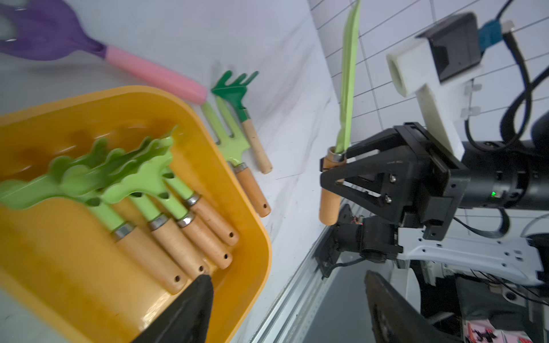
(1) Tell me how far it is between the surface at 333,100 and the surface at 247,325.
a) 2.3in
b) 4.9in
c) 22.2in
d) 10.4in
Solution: c)
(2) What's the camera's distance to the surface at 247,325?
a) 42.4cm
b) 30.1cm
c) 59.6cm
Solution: b)
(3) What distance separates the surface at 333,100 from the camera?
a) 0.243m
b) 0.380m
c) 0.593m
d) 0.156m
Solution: c)
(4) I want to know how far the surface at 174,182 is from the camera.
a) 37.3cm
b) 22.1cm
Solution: b)
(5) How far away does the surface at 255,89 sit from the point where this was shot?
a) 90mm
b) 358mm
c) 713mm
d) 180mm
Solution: b)
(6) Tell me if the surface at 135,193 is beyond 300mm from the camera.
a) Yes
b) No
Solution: b)
